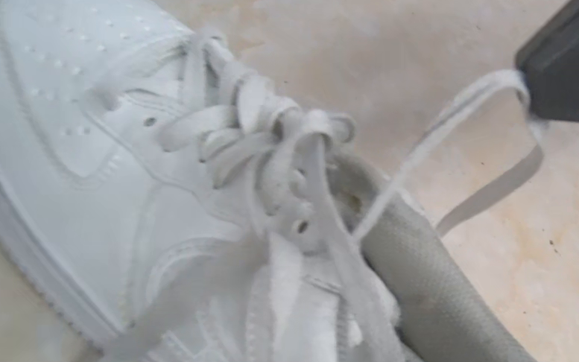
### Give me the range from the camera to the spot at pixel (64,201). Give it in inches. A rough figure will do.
8 in

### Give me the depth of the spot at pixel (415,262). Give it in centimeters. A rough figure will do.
16 cm

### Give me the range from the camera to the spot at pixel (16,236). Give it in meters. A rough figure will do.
0.21 m

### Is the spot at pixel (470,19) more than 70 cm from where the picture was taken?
no

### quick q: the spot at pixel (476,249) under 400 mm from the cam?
yes

